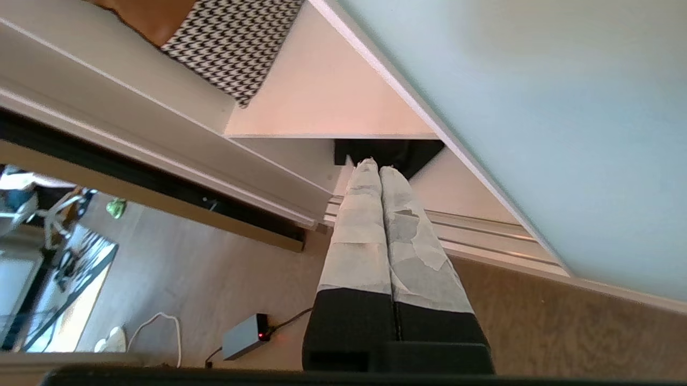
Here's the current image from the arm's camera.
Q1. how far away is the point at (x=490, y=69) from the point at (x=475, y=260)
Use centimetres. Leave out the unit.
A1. 76.3

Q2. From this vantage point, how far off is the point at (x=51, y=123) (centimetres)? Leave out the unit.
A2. 70.9

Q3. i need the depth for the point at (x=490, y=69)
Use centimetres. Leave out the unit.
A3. 21.9

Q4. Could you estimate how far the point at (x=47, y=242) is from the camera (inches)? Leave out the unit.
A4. 135.6

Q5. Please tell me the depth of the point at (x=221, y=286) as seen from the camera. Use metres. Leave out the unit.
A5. 1.619

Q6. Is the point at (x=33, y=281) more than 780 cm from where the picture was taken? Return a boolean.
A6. False

